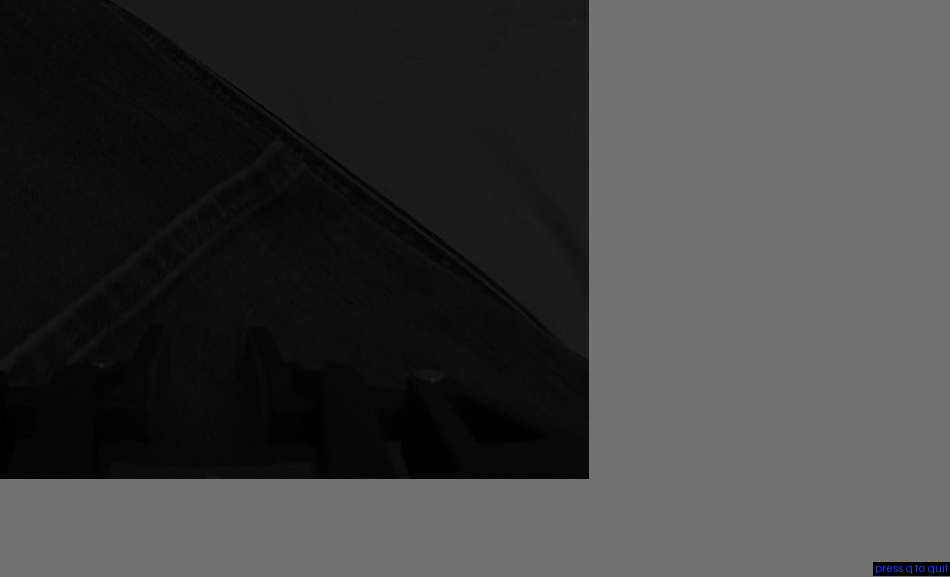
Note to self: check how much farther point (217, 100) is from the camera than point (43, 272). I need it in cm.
7.8 cm

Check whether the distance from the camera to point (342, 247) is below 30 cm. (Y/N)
Y

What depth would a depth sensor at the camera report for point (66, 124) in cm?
21.2 cm

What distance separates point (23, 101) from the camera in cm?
21.1 cm

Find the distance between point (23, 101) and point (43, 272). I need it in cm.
9.1 cm

